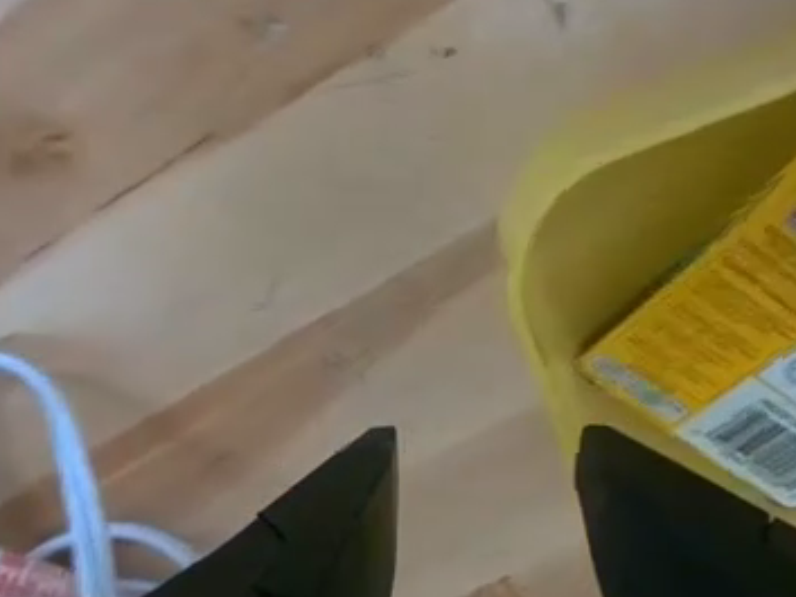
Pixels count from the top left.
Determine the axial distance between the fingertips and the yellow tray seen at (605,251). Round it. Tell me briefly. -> Roughly 2 inches.
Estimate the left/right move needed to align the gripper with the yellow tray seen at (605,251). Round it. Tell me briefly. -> 1 inch to the right, more or less.
